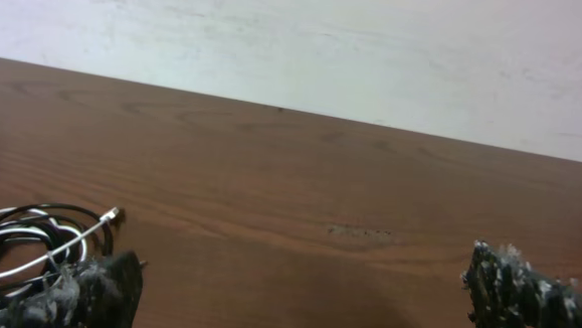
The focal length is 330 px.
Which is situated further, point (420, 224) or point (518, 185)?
point (518, 185)

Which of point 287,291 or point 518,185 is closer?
point 287,291

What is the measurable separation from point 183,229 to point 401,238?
0.23 m

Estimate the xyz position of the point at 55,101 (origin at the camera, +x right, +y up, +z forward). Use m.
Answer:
(-0.372, 0.099, 0.521)

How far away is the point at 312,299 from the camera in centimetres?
27.7

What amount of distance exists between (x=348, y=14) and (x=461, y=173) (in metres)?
0.31

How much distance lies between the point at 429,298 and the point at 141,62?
597 mm

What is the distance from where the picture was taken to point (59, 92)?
55.0 cm

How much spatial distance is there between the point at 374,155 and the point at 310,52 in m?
0.21

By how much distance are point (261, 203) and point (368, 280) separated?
0.14 meters

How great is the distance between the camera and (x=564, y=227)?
1.339ft

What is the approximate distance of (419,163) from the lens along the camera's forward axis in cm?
50.2

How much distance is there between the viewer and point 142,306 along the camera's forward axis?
253 mm

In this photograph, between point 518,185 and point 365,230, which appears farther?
point 518,185

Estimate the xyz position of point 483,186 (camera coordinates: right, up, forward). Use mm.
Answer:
(283, -33, 469)

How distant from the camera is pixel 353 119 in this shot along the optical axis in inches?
23.89

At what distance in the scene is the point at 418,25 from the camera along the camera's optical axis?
516 millimetres

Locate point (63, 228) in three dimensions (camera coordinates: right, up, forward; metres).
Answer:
(-0.198, -0.057, 0.285)

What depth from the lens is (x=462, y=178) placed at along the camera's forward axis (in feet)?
1.58

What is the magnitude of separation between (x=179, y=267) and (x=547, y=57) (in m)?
0.62

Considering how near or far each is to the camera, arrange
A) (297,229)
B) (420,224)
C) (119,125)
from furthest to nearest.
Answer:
(119,125)
(420,224)
(297,229)

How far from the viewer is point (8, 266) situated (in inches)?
10.56

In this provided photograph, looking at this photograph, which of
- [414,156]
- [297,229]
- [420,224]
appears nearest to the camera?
[297,229]
